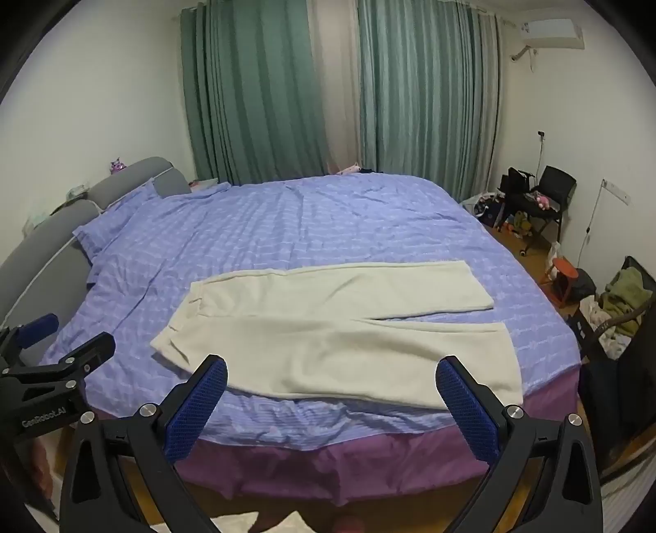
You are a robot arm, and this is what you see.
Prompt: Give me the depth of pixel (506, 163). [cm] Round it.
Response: Around 219 cm.

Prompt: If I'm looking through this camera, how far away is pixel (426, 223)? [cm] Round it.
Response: Around 104 cm.

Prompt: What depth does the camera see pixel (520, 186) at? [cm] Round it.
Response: I'd estimate 189 cm.

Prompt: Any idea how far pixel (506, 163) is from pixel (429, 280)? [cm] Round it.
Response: That's roughly 265 cm.

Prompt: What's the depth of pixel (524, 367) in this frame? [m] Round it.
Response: 0.47 m, roughly.

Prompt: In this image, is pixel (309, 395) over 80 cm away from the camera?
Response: No

